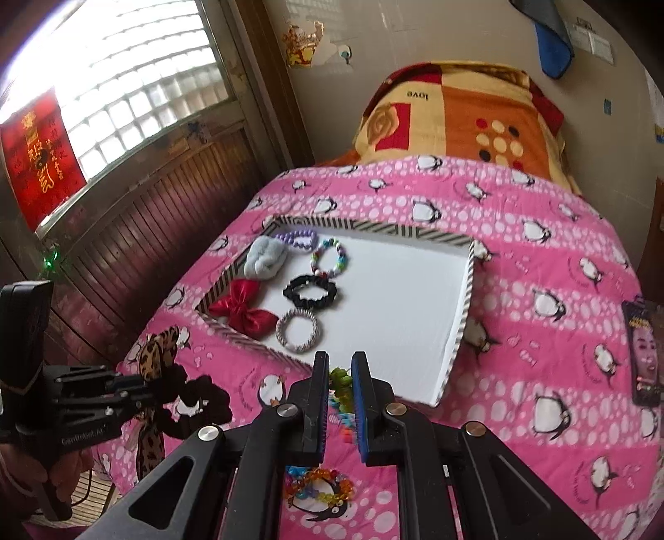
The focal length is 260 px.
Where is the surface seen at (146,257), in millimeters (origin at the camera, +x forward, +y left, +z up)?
(478, 439, 87)

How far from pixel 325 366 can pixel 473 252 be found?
0.836 ft

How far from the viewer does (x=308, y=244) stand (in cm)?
41.7

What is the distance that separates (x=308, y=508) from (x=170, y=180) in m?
0.672

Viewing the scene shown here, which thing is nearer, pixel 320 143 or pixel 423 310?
pixel 423 310

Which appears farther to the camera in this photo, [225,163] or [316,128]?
[316,128]

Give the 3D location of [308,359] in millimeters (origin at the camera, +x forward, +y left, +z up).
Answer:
(275, 29, -72)

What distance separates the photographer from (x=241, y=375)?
0.925 ft

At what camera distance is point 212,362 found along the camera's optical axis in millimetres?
304

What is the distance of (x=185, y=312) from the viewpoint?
0.380 meters

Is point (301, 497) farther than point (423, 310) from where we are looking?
No

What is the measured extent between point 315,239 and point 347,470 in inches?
13.24

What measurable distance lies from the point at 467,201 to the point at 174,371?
1.539ft

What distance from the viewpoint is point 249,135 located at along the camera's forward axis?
2.101ft

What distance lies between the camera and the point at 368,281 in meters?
0.333

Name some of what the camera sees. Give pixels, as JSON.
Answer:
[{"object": "silver ring", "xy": [297, 330]}, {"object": "beaded bracelet", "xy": [339, 399]}]

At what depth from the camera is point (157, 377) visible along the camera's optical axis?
0.158 m

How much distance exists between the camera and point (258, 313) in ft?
1.051
